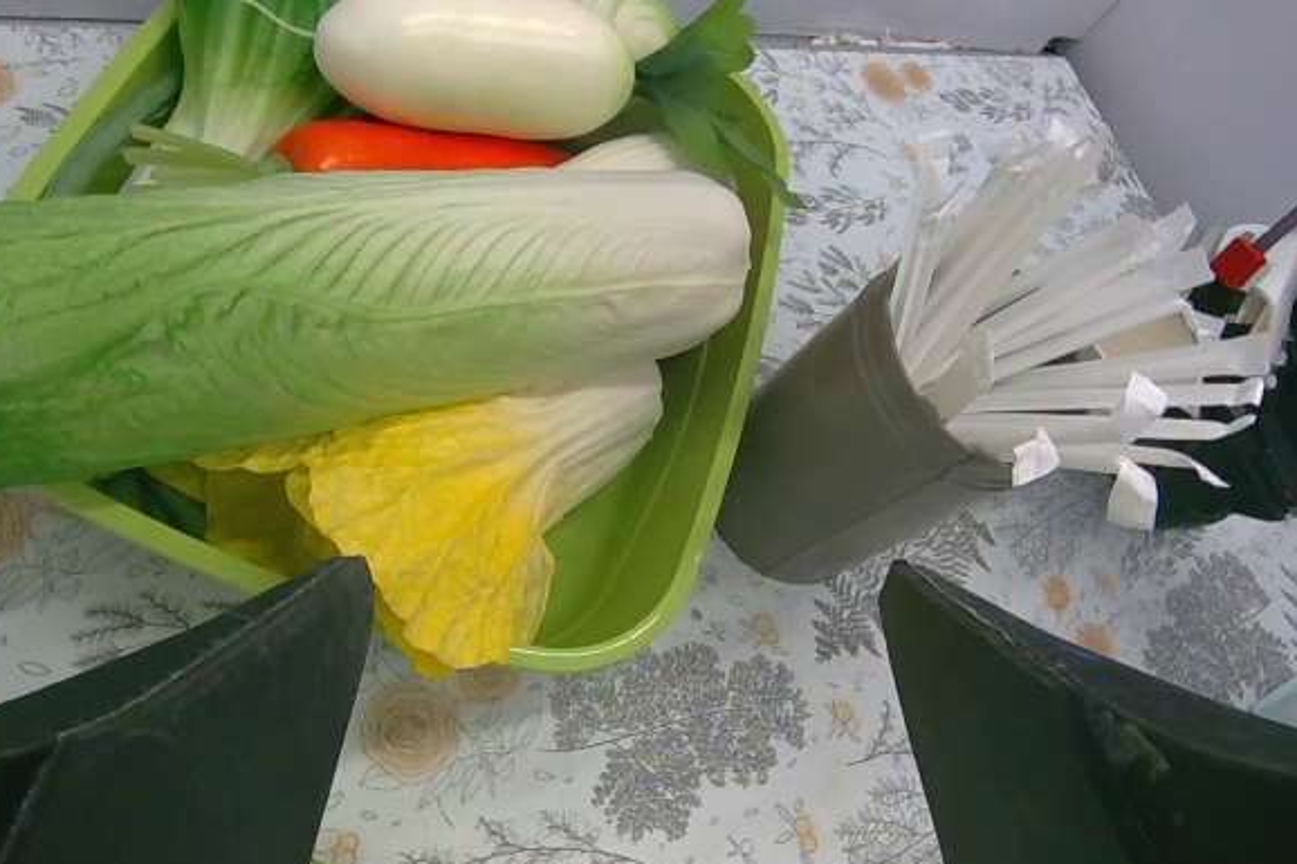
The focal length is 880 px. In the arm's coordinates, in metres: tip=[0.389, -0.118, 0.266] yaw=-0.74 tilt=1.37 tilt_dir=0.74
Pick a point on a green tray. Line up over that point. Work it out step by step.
Green tray: at (631, 546)
Where the gripper would land: (391, 778)
Offset right in the picture ≈ 0.090 m
Offset up in the picture ≈ 0.103 m
Picture right, in the arm's axes = (cos(yaw), sin(yaw)) = (cos(-0.74), sin(-0.74)) = (0.738, -0.674)
Picture up, in the arm's axes = (-sin(yaw), cos(yaw)) = (0.674, 0.738)
Move = offset right * picture right + offset up * picture up = 0.090 * (0.738, -0.674) + 0.103 * (0.674, 0.738) = (0.136, 0.015) m
Target = tip + move = (0.389, -0.118) + (0.136, 0.015) = (0.525, -0.103) m
Length of the move = sqrt(0.136^2 + 0.015^2) = 0.137 m
Already lined up (within 0.02 m)? 0.137 >= 0.02, so no
